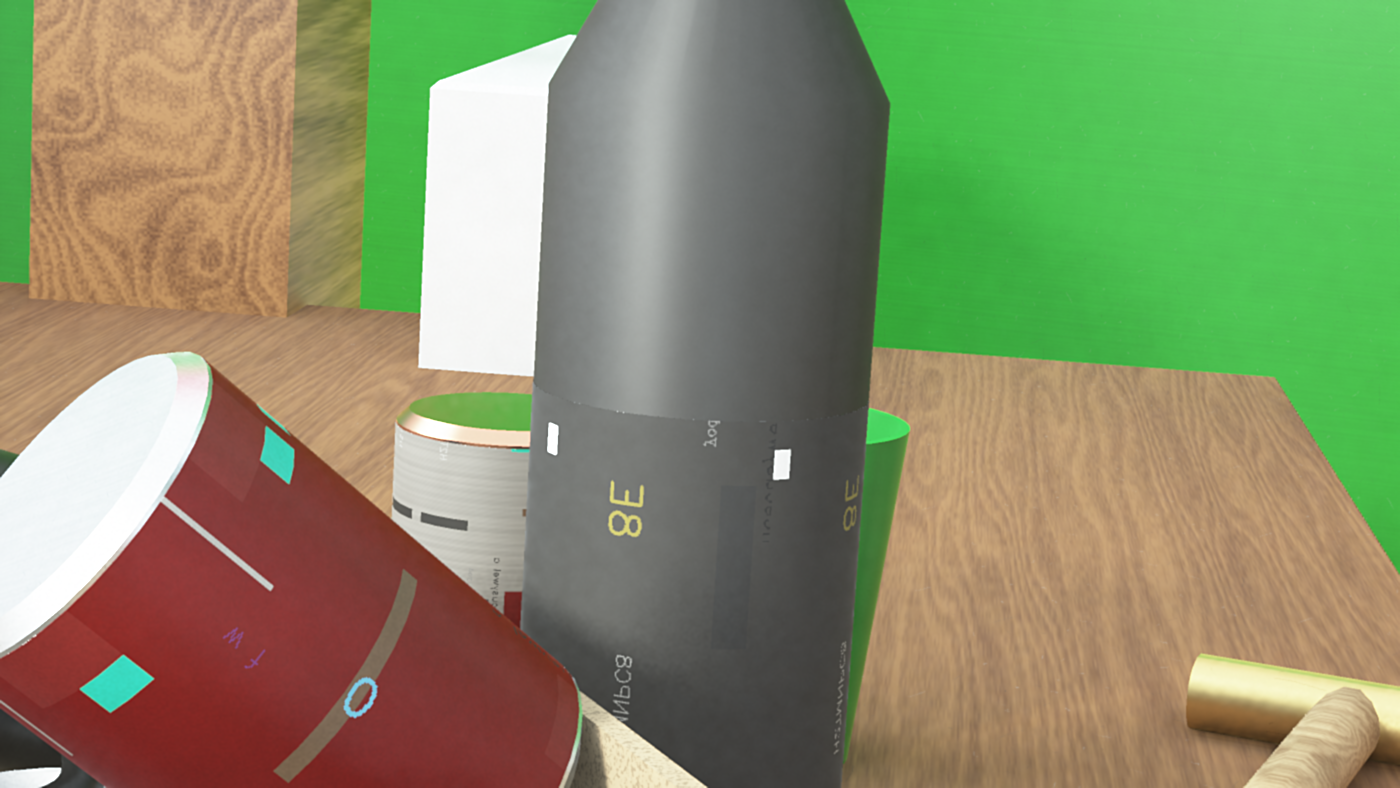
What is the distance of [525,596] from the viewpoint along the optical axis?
73.5 centimetres

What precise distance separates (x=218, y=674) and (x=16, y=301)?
51.22 inches

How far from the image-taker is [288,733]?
514 millimetres

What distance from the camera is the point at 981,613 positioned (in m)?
1.140

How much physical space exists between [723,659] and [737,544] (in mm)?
30

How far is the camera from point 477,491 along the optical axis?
0.893m

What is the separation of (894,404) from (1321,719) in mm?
676

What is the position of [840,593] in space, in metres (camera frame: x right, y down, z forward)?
(0.036, 0.051, 0.725)

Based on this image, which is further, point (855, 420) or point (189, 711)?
point (855, 420)

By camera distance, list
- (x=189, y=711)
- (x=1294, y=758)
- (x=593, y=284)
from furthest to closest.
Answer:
1. (x=1294, y=758)
2. (x=593, y=284)
3. (x=189, y=711)

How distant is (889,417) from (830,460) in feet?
0.752

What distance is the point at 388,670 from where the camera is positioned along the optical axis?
52.2 centimetres

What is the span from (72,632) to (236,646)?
29mm

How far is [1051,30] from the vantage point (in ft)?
9.369

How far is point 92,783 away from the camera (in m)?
0.614

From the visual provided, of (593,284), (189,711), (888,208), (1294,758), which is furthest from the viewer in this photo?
(888,208)

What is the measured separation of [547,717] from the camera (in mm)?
547

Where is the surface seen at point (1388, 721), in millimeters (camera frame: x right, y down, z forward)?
(235, 112, 959)

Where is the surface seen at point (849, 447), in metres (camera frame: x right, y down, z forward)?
(0.038, 0.014, 0.717)

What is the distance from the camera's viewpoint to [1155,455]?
1.489m

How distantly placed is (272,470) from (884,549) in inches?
16.79

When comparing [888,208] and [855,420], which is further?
[888,208]
